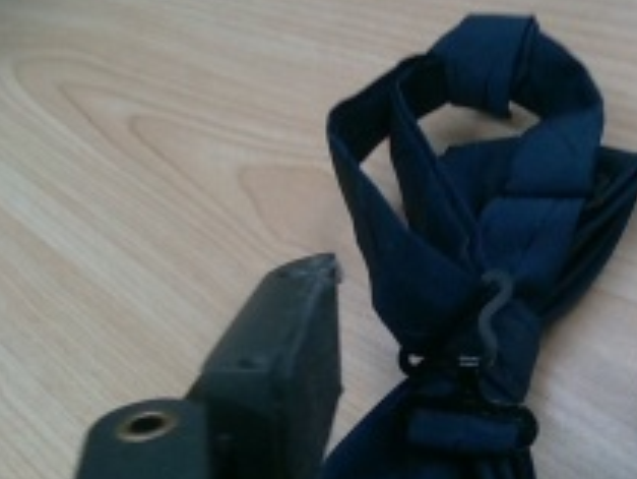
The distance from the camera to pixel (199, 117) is 22 centimetres.
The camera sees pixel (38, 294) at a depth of 19 centimetres.
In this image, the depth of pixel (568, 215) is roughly 11 centimetres.
